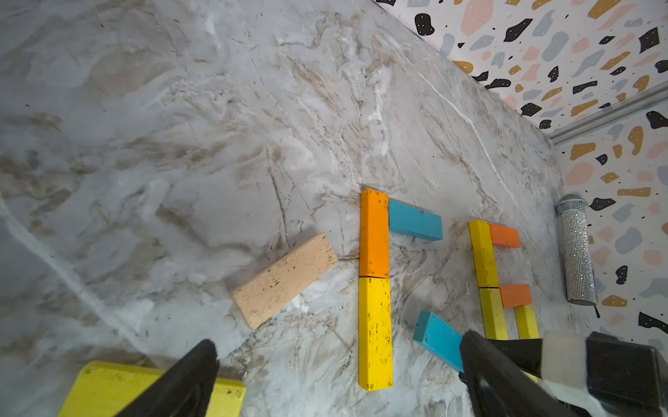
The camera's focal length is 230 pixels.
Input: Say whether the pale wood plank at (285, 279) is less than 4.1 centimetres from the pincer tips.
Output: No
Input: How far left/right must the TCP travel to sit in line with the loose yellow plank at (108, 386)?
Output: Left: 12.2 centimetres
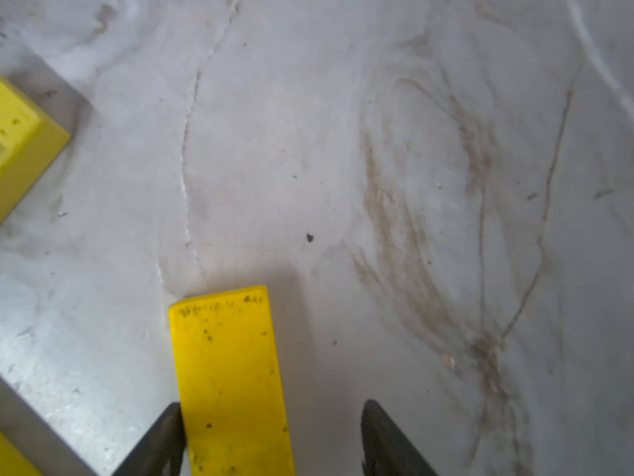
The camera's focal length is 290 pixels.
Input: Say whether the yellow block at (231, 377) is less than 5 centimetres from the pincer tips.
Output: Yes
